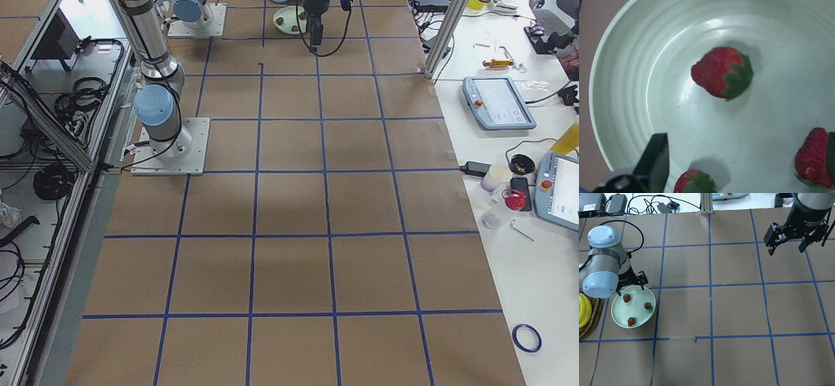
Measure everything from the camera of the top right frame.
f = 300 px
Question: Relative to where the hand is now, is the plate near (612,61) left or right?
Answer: Left

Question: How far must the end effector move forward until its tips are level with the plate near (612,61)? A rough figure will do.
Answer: Approximately 4 centimetres

